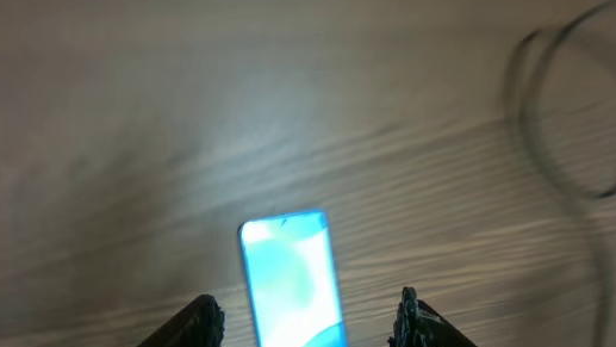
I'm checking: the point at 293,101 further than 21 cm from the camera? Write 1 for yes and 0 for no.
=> 1
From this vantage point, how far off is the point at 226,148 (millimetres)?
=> Roughly 327 mm from the viewpoint.
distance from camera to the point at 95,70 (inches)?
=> Its depth is about 11.9 in.
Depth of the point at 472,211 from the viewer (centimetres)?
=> Roughly 39.1 cm.
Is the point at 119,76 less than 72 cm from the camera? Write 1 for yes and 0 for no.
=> 1
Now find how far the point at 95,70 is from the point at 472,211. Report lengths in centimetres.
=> Looks like 36.4 cm.
